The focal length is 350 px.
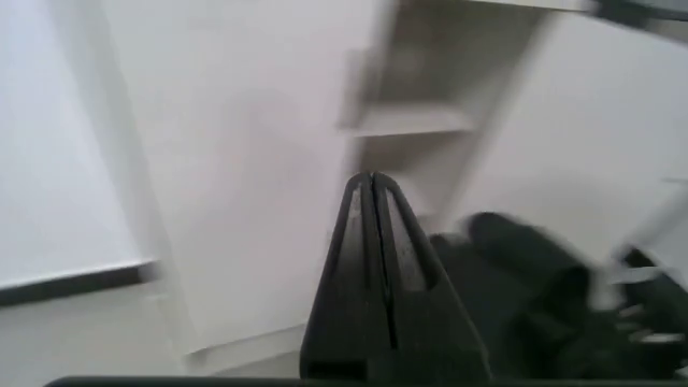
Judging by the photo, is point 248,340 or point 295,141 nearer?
point 295,141

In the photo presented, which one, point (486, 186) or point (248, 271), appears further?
point (486, 186)

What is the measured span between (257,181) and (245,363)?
0.26 meters

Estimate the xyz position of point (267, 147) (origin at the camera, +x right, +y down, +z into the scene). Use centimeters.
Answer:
(-6.9, -4.5, 32.0)

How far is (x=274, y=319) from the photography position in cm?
40.3

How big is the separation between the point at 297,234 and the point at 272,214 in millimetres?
38

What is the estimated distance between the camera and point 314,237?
350mm

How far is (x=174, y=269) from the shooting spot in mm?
296

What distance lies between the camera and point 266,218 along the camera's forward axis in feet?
1.03

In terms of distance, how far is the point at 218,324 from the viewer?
363 mm

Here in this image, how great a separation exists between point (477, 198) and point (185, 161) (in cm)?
32.4

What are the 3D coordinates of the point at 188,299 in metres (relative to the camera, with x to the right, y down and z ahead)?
(-0.142, 0.094, 0.323)

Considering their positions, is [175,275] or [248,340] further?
[248,340]

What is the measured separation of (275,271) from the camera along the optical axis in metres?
0.35

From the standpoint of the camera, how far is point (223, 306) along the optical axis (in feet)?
1.15

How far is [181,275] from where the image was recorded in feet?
0.99

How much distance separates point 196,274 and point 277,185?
0.350 ft

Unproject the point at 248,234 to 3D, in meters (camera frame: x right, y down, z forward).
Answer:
(-0.083, 0.033, 0.312)

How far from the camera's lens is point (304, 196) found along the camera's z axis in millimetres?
327

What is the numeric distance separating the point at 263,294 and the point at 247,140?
161mm

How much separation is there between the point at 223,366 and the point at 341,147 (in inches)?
11.65
